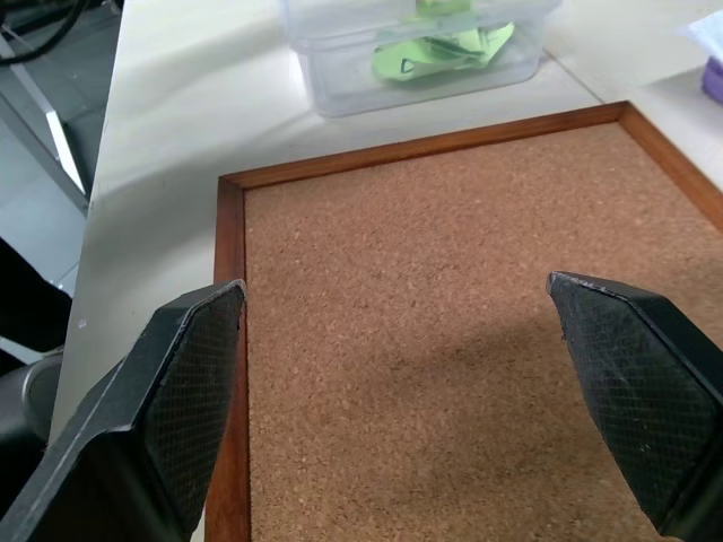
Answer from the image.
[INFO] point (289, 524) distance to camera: 17 cm
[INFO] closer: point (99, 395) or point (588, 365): point (99, 395)
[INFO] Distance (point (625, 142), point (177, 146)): 33 cm
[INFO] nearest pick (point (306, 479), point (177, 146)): point (306, 479)
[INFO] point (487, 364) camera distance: 20 cm
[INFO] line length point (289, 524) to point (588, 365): 14 cm
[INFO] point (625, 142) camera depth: 29 cm
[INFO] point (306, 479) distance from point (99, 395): 14 cm
